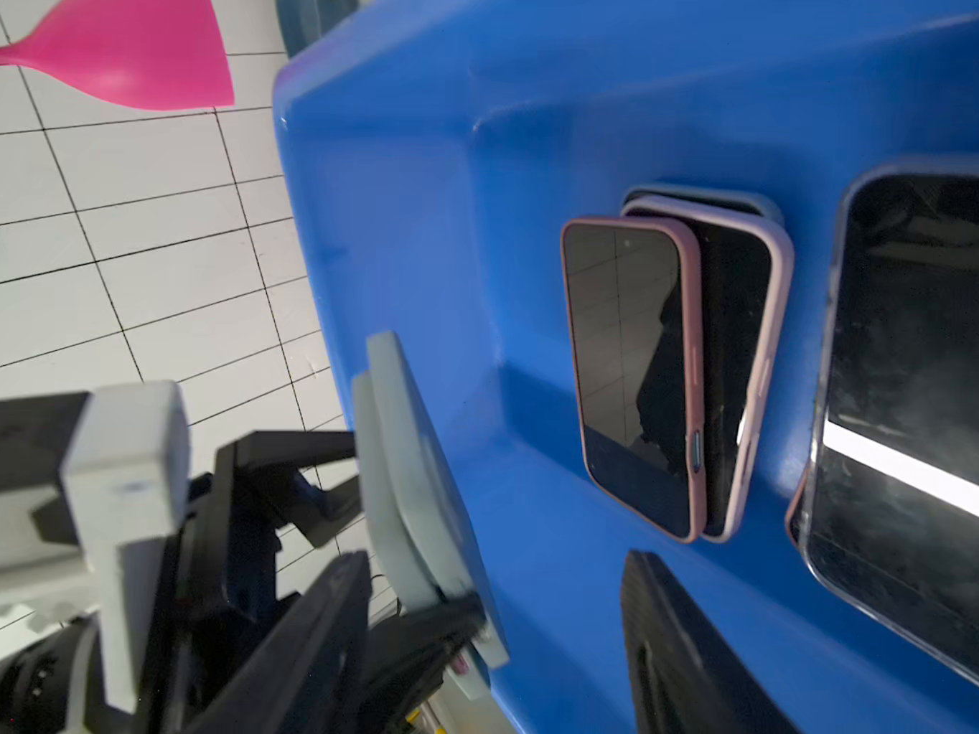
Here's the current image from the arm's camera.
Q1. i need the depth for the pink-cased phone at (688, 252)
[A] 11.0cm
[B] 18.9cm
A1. [B]

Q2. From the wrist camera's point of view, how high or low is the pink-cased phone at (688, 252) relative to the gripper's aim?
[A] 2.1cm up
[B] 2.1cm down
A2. [A]

